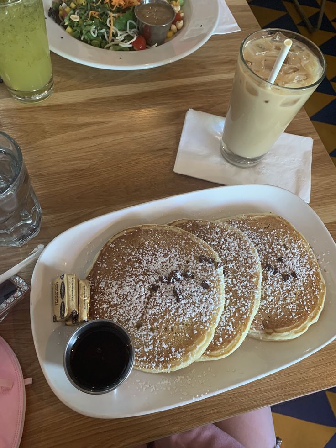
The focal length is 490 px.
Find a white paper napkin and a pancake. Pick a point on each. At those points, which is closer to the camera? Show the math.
White paper napkin: at (219, 171), depth ≈ 58.6 cm
Pancake: at (160, 294), depth ≈ 47.4 cm
Depths: 47.4 < 58.6
Closer: pancake
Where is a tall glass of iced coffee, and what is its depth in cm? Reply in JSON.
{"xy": [267, 97], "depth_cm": 49.6}
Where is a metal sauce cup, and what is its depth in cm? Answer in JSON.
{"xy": [91, 362], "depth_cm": 44.1}
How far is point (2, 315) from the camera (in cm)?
46.5
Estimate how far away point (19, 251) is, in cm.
50.8
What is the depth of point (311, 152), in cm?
60.7
